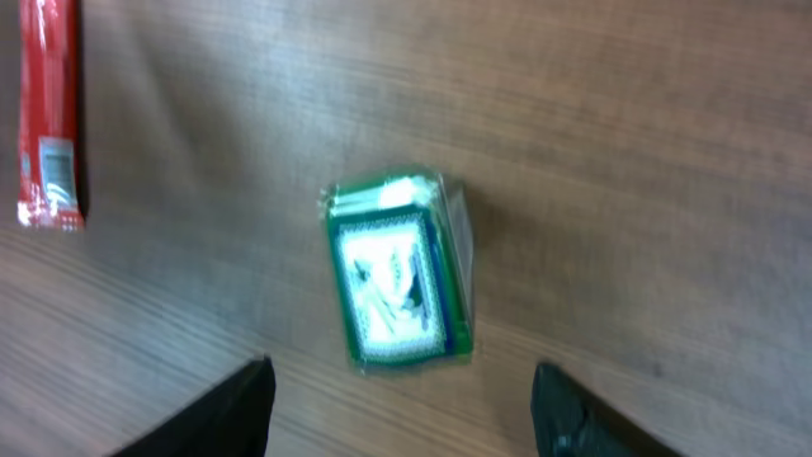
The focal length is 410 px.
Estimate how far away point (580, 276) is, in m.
0.157
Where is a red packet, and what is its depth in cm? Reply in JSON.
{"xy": [48, 93], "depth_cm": 20.3}
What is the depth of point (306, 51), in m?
0.178
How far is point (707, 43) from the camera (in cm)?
14.2
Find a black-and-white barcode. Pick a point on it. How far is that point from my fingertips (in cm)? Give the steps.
Where the fingertips would meet: pixel (401, 378), depth: about 9.5 cm
Black-and-white barcode: pixel (55, 146), depth: about 20.4 cm
Ahead = object depth - fingertip depth = 20.4 - 9.5 = 10.9 cm
Right of the fingertips: about -17.4 cm
Down from the fingertips: about -7.5 cm
Straight-line distance = sqrt(ahead^2 + right^2 + down^2) = sqrt(10.9^2 + (-17.4)^2 + (-7.5)^2) = 21.9 cm
